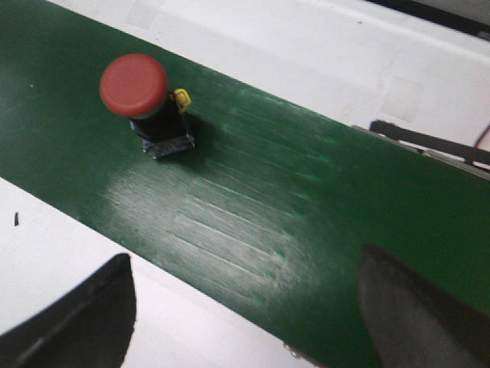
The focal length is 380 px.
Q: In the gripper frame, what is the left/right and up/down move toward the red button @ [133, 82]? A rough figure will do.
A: 60 millimeters left, 47 millimeters up
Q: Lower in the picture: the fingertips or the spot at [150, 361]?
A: the spot at [150, 361]
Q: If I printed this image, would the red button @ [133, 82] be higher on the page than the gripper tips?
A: yes
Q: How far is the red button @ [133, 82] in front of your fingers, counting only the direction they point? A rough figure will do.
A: 103 millimeters
